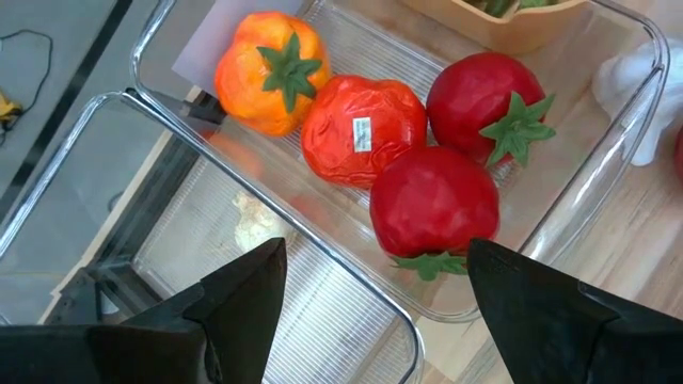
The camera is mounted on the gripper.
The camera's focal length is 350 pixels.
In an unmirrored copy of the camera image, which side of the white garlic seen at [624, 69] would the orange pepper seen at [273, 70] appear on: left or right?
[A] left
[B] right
A

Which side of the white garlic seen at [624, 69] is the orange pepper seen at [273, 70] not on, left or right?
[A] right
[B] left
A

